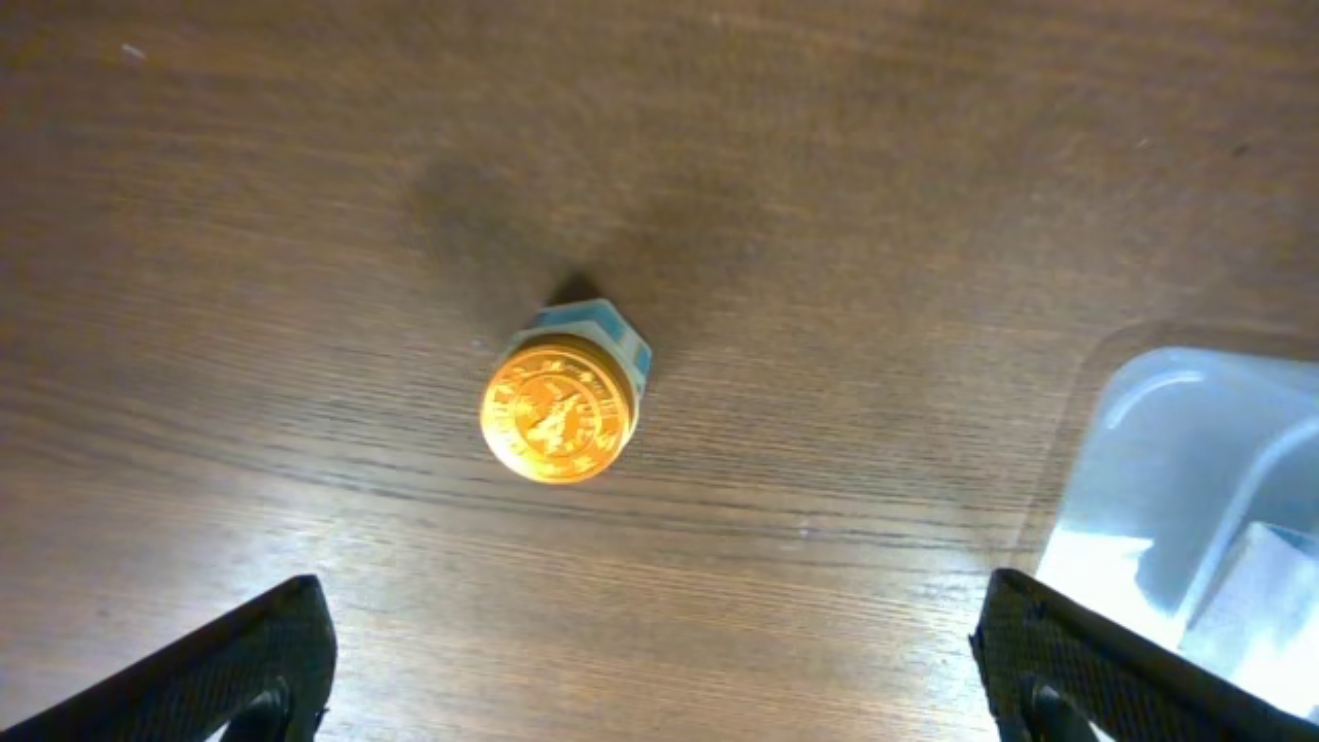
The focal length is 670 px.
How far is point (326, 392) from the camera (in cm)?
23.2
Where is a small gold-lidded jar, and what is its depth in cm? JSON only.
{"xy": [561, 405], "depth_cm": 17.0}
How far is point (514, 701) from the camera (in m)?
0.271
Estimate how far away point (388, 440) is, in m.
0.236
